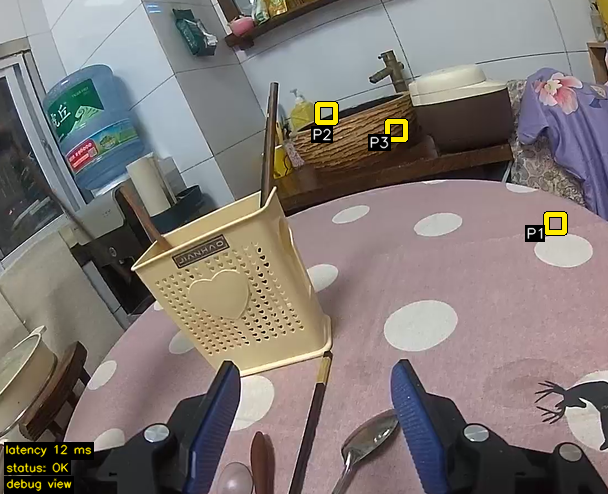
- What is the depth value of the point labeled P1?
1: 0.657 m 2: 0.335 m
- 2
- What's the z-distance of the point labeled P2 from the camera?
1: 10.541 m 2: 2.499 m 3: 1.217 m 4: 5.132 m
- 3
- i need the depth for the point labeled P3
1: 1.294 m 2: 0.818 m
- 2
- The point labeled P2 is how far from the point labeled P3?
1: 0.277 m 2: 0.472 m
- 2
